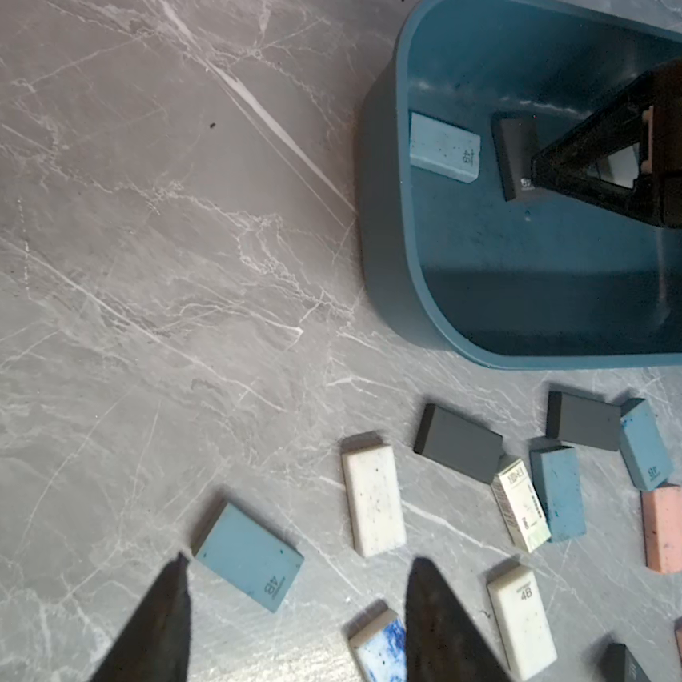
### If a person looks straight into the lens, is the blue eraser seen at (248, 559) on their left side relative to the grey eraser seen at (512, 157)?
No

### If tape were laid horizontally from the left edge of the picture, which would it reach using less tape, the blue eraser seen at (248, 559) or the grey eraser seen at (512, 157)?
The blue eraser

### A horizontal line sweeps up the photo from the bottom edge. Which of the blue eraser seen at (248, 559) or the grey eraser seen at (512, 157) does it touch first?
The blue eraser

